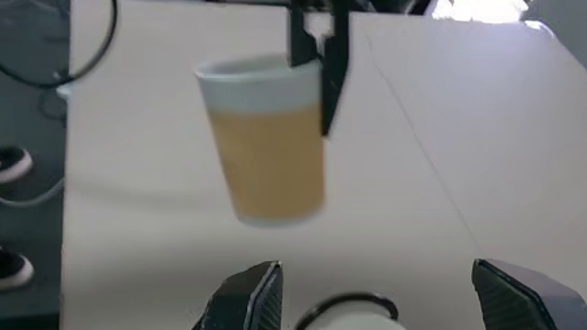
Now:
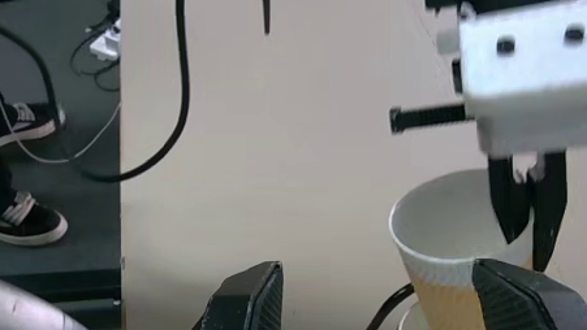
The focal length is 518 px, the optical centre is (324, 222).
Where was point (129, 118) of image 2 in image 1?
[73, 158]
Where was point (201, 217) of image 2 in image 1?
[141, 252]
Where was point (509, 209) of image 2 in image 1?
moved
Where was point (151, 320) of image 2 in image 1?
out of view
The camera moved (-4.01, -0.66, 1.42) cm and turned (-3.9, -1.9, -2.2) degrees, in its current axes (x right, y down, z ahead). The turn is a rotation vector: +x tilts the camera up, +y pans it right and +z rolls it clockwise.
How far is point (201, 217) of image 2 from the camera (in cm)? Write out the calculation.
In image 1: (141, 252)
Lens distortion: small
With the camera's turn undone = (141, 252) rotated by (3.9, 1.9, 2.2) degrees = (160, 210)
Shift in x = 160 - 201 = -41 px
Pixels from centre = 160 - 324 = -164 px
Depth = (focal length · move right - pixels from centre · move ahead) / shift = (518 · (-4.01) - (-164) · 1.42) / (-41) = (-2077.18 - (-232.88)) / (-41) = -1844.3 / (-41) = 45.0 cm
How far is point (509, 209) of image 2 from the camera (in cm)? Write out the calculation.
In image 1: it moved, so can't triangulate
Depth by eye ≈ 23.4 cm
